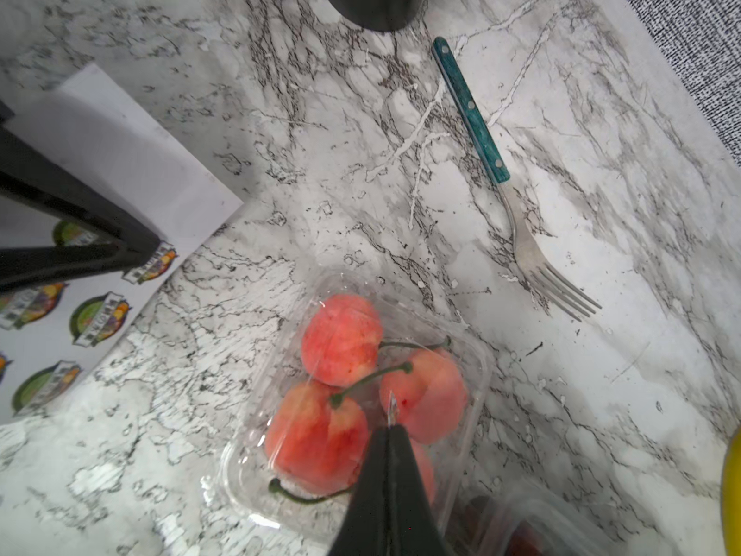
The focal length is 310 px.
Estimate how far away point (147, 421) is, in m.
0.144
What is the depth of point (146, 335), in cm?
15.1
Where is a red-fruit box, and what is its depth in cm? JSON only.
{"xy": [362, 348], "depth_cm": 14.4}
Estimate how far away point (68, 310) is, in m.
0.122
